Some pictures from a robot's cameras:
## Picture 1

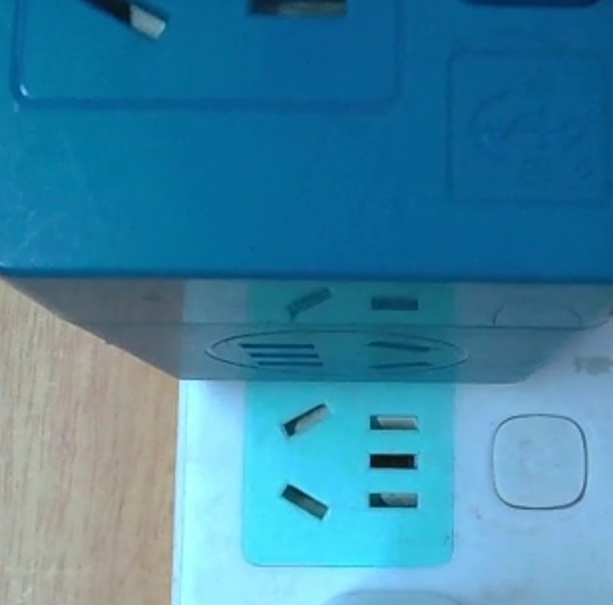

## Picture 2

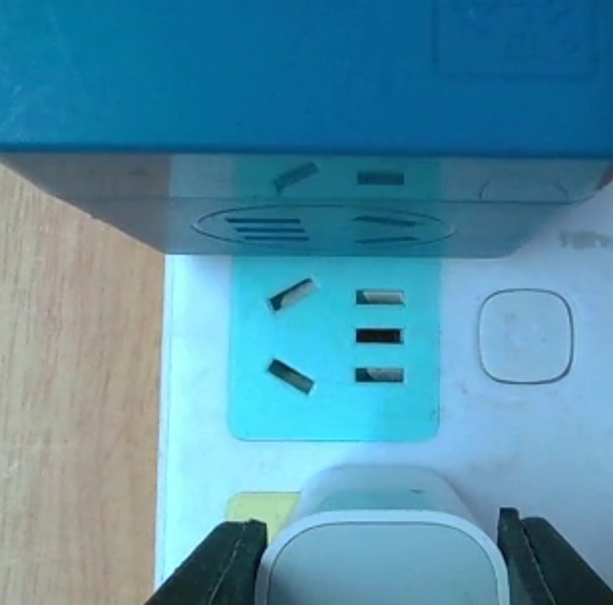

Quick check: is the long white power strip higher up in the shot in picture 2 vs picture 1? yes
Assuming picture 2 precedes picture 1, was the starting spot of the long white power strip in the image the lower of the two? no
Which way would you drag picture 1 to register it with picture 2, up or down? up
